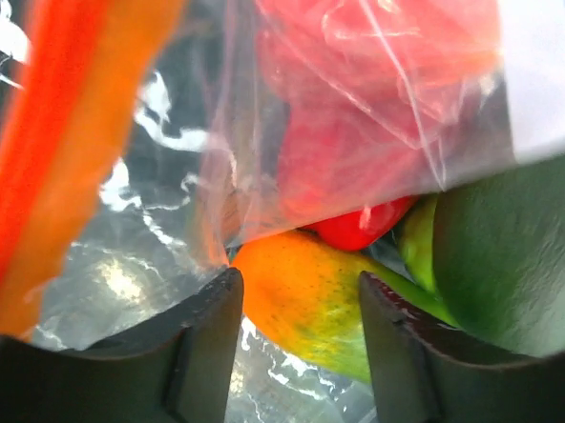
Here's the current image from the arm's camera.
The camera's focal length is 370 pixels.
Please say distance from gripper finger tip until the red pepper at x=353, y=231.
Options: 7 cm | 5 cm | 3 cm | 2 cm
3 cm

